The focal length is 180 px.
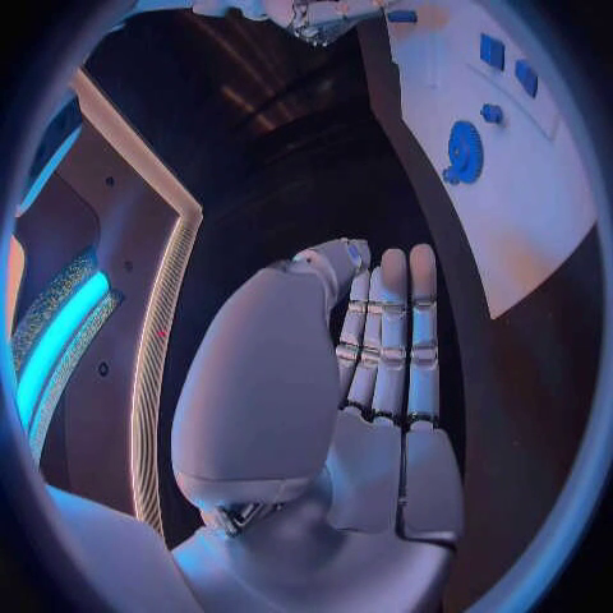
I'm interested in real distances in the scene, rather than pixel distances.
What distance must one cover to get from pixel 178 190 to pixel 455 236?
7.273 feet

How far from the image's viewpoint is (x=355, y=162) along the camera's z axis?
0.851 metres

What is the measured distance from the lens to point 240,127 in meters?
1.051

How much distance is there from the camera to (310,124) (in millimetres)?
1003

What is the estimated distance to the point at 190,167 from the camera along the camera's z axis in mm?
1316

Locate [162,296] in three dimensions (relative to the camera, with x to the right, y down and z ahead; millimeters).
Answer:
(-1335, -73, 1251)

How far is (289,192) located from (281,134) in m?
0.489

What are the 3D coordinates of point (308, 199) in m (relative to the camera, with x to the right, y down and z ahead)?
(-0.005, -0.490, 0.924)

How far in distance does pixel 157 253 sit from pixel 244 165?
41.09 inches

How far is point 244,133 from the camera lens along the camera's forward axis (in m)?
1.087

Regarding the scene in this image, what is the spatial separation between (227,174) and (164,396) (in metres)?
1.746

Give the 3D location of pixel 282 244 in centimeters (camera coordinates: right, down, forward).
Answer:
(-14.3, -27.2, 91.6)

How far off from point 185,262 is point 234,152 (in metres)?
0.946

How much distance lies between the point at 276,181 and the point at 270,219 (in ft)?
0.921

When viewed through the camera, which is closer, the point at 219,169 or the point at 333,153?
the point at 333,153

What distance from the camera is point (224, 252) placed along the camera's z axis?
3.817 ft

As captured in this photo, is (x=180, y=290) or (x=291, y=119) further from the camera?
(x=180, y=290)

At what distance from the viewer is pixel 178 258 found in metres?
1.378

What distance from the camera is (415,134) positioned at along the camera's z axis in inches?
9.63

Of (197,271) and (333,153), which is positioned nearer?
(333,153)

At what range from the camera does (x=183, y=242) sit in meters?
1.424
